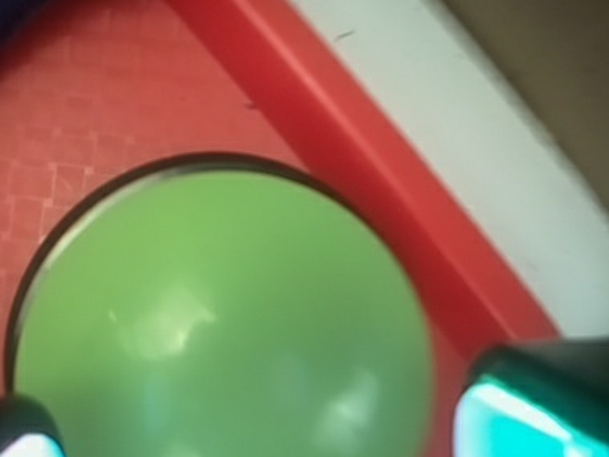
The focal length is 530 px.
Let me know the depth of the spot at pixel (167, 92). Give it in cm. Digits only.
12.4
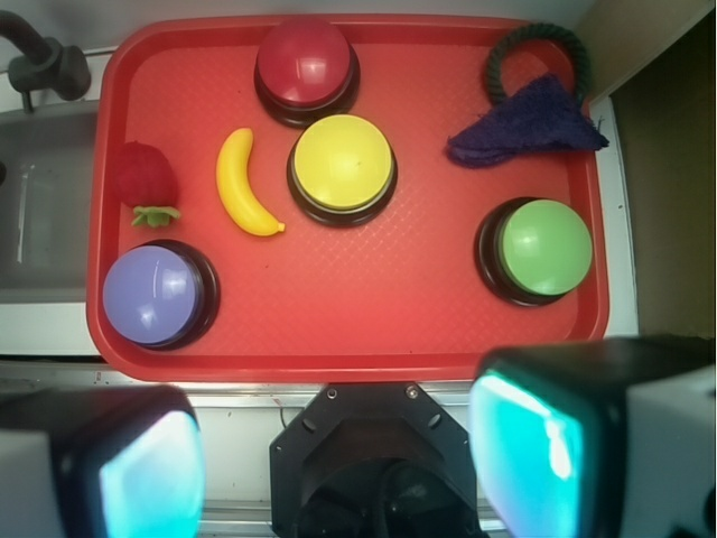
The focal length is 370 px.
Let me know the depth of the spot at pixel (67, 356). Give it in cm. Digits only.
29.1
